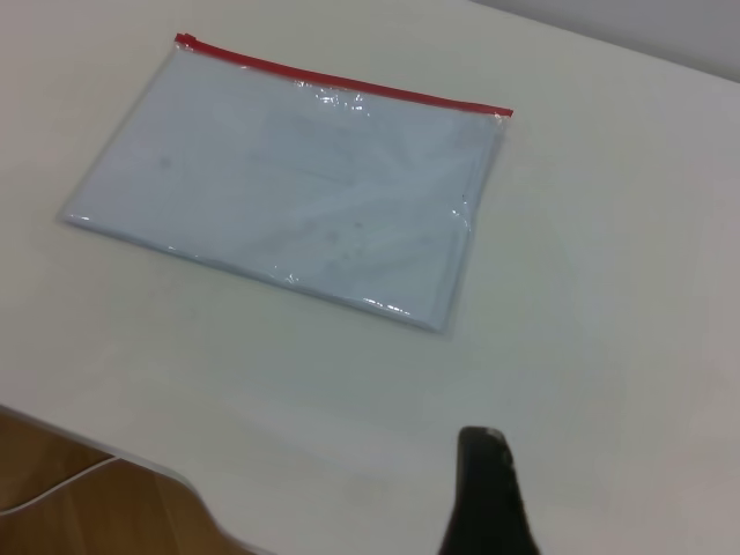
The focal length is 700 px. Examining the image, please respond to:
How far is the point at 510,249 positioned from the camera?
573 millimetres

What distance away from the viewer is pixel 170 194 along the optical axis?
0.574m

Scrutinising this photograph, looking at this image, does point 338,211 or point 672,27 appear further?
point 672,27

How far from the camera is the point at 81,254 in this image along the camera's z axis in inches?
21.29

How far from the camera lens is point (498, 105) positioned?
661mm

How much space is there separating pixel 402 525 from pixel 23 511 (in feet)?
2.909

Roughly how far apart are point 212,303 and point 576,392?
10.80 inches

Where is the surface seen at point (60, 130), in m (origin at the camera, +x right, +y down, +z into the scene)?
(-0.257, -0.130, 0.602)

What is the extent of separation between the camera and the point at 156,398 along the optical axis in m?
0.483

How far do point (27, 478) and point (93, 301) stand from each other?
0.770 m

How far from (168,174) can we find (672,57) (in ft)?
1.732

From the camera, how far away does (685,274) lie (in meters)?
0.574

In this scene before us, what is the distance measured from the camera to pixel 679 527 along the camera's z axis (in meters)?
0.464

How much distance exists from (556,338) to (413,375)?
0.379 feet

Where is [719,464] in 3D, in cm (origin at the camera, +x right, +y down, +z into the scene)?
(24.6, 12.5, 49.1)

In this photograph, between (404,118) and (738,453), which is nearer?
(738,453)

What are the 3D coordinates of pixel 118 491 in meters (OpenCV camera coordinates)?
(-0.393, 0.335, 1.138)

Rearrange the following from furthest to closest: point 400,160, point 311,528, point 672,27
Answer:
point 672,27, point 400,160, point 311,528

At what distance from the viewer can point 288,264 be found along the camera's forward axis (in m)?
0.548

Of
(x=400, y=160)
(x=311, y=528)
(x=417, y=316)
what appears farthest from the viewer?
(x=400, y=160)

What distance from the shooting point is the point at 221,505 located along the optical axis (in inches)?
17.64

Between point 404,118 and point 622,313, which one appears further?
point 404,118

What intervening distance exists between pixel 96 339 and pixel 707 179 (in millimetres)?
528
